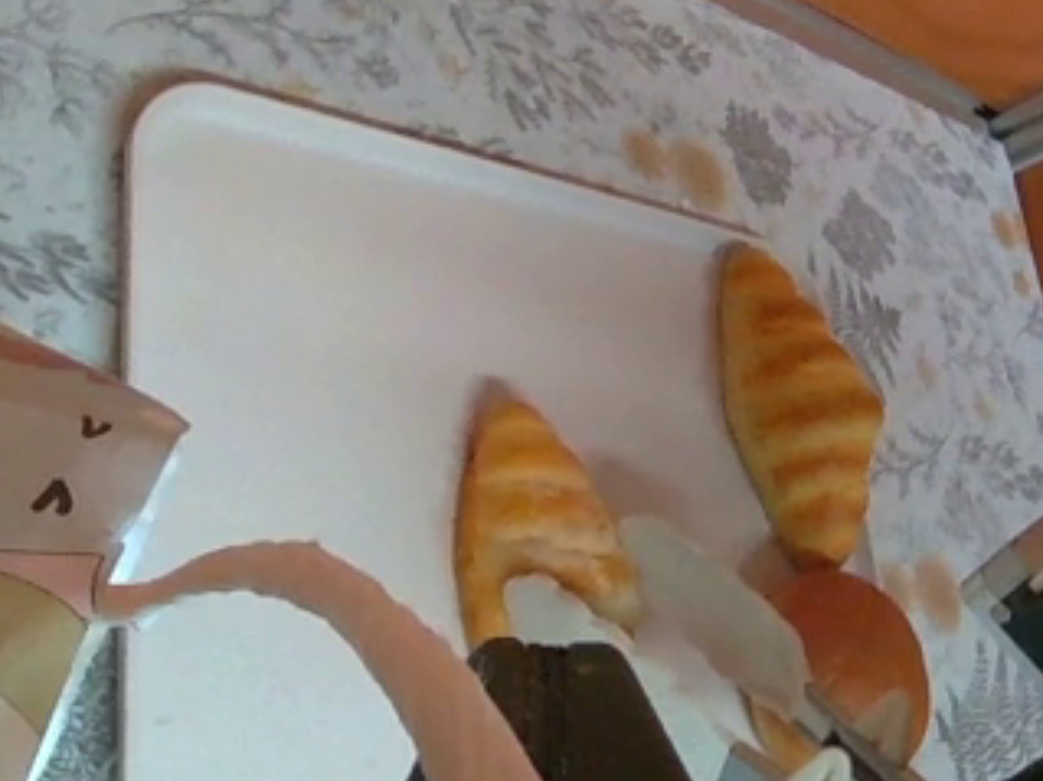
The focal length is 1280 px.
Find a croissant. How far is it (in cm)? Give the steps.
Position in the image: (802, 403)
Opposite edges: (733, 250), (859, 541)
Size in pixels = √((859 − 733)² + (541 − 250)²) = 317 px
Physical size ≈ 14.9 cm
Distance = focal length × physical size ÷ size in pixels = 1280 × 14.9 ÷ 317 = 60.2 cm
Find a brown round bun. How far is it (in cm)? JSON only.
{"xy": [861, 642], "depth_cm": 53.1}
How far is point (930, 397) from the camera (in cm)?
72.5
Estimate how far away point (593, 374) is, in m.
0.547
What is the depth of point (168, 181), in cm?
44.2
